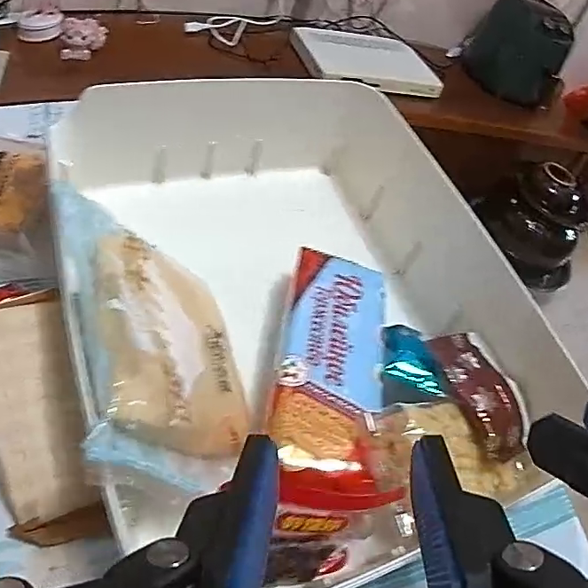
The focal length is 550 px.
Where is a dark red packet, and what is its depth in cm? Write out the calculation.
Pixel: (478, 395)
Edges: (450, 334), (516, 456)
Size in the image = √((516 - 450)² + (456 - 334)²) = 139 px
True size ≈ 8.0 cm
Distance from the camera = focal length · true size / size in the image = 550 · 8.0 / 139 = 31.7 cm
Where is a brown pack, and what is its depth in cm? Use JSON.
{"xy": [22, 403], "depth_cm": 23.2}
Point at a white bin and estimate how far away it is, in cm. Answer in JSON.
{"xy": [428, 176], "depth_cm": 35.6}
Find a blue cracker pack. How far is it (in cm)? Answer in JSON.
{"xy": [327, 353], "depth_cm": 29.3}
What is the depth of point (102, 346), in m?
0.192
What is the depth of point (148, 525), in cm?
24.0
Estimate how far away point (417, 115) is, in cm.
118.5
